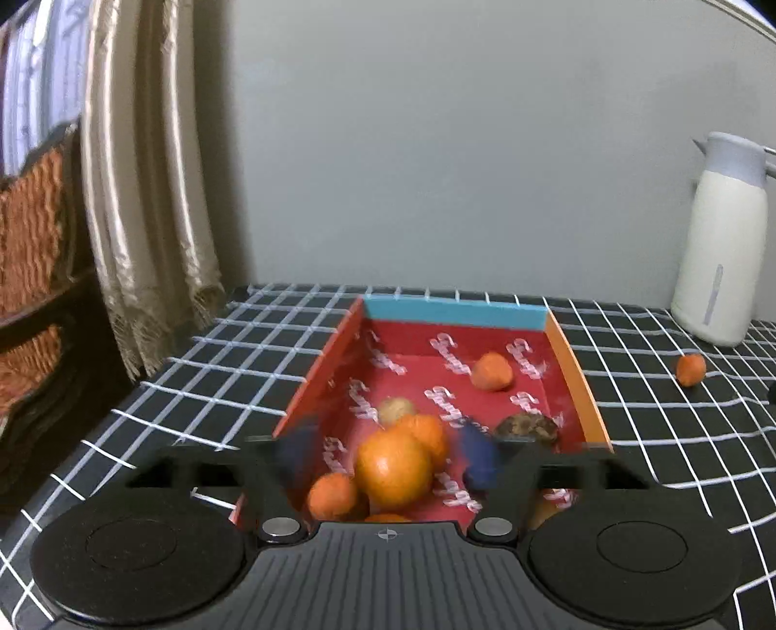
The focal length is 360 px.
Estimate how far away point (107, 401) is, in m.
0.526
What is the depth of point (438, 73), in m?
0.379
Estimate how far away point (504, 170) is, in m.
0.420
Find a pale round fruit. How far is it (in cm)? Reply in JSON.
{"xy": [396, 410], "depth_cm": 22.8}
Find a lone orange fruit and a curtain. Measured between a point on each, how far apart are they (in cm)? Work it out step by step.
Lone orange fruit: at (493, 370), depth ≈ 27.2 cm
Curtain: at (145, 193), depth ≈ 43.6 cm
Difference across the image ≈ 51.8 cm
Depth difference = 43.6 − 27.2 = 16.4 cm
Distance = √(difference across the image² + depth difference²) = √(51.8² + 16.4²) = 54.3 cm
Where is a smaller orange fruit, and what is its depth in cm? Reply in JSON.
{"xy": [332, 494], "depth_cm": 16.6}
